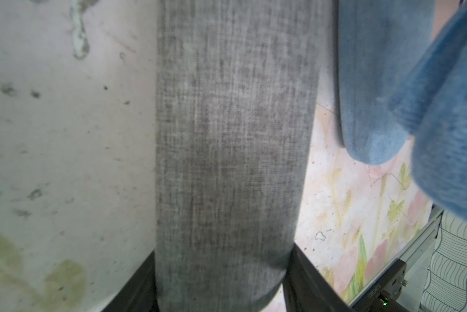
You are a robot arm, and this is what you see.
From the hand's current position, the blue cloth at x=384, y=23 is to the right.
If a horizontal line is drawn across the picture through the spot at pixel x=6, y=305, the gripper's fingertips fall above it.
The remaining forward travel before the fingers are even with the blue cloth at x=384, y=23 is 55 millimeters.
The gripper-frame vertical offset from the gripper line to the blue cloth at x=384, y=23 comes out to 102 millimeters up.
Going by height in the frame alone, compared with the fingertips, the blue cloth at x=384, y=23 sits higher.
